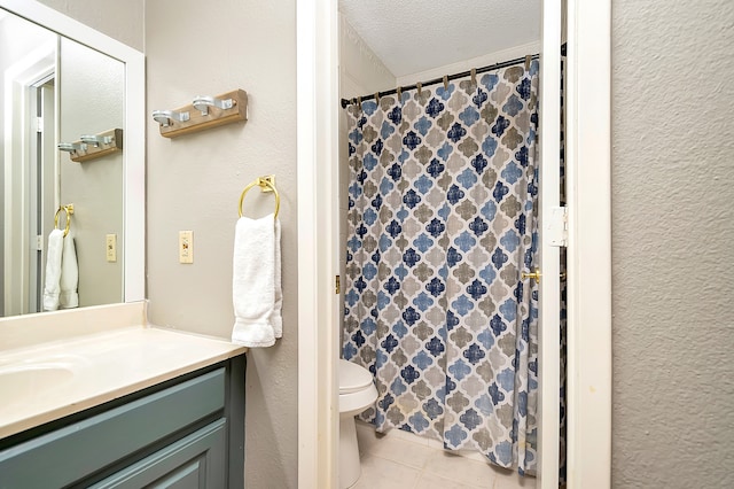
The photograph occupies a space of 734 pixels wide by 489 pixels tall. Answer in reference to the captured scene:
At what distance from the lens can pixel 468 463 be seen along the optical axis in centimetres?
164

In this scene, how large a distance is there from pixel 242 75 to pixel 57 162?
727 millimetres

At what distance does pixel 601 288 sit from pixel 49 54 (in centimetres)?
176

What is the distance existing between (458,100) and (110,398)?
1888 millimetres

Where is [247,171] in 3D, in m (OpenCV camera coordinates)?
(-0.40, -0.24, 1.03)

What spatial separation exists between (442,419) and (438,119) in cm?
171

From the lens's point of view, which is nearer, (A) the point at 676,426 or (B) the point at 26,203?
(A) the point at 676,426

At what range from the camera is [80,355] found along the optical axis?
36.1 inches

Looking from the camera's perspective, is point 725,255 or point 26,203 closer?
point 725,255

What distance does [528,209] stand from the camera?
1.51 metres

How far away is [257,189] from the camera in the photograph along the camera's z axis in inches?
39.7

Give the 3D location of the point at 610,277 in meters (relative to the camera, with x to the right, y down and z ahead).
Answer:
(0.46, 0.06, 0.58)

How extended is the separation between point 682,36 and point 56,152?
1734 mm

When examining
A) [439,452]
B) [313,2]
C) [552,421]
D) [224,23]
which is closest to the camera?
[552,421]

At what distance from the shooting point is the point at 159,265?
1224 millimetres

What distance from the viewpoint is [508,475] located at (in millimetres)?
1558

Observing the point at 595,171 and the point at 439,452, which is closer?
the point at 595,171

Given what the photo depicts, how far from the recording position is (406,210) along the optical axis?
1.86 meters

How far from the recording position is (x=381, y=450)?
5.72 ft

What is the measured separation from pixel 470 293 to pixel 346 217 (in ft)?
2.92

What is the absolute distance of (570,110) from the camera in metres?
0.63

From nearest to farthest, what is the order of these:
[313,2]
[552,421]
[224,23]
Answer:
[552,421]
[313,2]
[224,23]

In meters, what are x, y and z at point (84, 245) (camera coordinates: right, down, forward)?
(-1.06, 0.00, 1.16)
